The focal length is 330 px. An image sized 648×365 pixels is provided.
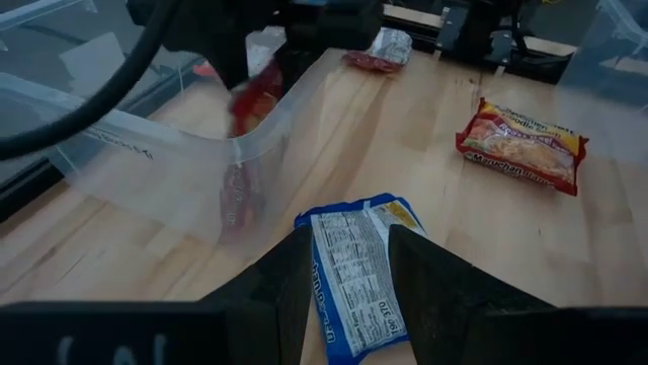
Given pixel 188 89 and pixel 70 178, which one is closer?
pixel 70 178

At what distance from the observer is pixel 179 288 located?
27.1 centimetres

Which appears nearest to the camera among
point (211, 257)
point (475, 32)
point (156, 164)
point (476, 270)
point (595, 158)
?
point (476, 270)

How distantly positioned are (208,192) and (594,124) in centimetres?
46.4

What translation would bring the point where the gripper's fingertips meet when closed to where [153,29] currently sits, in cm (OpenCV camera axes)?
(-8.9, -9.0, 3.8)

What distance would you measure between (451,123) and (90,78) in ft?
1.402

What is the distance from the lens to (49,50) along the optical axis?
0.928ft

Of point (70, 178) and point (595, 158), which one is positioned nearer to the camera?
point (70, 178)

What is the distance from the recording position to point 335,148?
1.310 feet

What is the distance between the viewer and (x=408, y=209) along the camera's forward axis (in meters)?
0.322

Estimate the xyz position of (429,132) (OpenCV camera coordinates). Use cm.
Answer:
(13.7, -7.1, 43.4)

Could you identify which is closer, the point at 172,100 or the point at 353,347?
the point at 353,347

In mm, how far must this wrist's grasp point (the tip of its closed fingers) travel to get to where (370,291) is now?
162

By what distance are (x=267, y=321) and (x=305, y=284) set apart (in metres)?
0.035

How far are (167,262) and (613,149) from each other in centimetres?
54.1

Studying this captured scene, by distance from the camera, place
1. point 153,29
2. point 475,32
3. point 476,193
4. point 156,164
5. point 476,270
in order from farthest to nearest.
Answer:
point 475,32 → point 476,193 → point 156,164 → point 153,29 → point 476,270

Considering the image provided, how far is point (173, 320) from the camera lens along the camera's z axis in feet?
0.112

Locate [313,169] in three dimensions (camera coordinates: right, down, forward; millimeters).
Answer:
(-15, -18, 373)

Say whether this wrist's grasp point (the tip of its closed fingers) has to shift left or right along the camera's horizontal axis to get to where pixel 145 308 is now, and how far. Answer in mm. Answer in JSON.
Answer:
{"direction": "left", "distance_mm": 30}

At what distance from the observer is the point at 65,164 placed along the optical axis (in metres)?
0.293

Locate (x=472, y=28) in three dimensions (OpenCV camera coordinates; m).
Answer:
(0.240, -0.257, 0.534)

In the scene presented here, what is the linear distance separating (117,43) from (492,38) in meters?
0.549

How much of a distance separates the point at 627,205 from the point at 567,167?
0.086 m

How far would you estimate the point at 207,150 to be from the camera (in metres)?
0.171

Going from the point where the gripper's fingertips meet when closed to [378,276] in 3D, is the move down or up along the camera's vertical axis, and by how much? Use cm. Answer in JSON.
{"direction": "down", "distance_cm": 5.4}

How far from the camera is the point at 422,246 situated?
8.7 cm

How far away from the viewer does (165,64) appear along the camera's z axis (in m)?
0.416
